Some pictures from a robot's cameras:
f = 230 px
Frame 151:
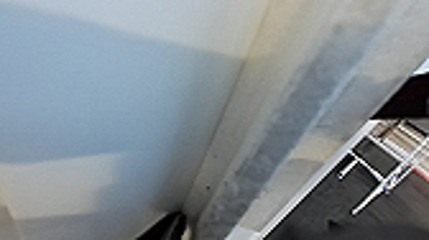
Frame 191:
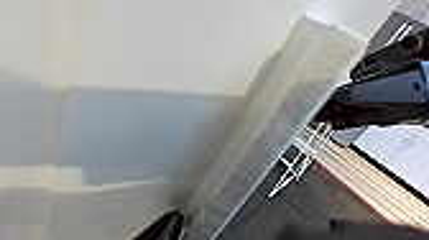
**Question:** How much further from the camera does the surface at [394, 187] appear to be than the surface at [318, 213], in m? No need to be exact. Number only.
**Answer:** 1.0

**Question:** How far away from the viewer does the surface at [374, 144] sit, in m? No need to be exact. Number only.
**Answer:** 3.4

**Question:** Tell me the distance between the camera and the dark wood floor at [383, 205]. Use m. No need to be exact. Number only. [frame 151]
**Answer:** 1.7

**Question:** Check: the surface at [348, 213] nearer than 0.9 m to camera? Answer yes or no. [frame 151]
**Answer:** No

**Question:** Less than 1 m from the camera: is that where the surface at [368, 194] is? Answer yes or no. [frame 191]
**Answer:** No

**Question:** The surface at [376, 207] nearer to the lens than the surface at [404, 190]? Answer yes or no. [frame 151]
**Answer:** Yes

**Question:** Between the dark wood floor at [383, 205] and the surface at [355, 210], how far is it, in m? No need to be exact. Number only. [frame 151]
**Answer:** 0.3

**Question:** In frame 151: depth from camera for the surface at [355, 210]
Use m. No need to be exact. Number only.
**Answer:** 1.5

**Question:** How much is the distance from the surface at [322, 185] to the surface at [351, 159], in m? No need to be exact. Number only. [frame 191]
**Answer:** 1.2

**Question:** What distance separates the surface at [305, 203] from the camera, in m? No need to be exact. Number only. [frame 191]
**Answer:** 1.9

